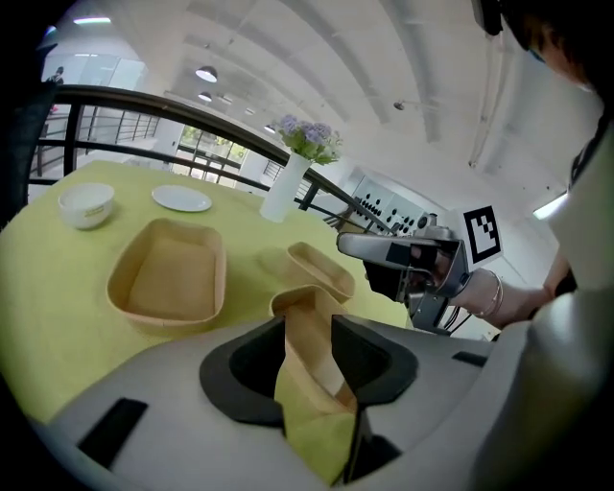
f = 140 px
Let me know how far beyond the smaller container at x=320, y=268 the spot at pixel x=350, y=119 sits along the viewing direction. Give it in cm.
343
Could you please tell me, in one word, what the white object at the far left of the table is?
Bowl
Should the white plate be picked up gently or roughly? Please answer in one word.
Gently
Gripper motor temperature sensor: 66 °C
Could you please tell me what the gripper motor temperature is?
It is 66 °C
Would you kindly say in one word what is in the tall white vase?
Flowers
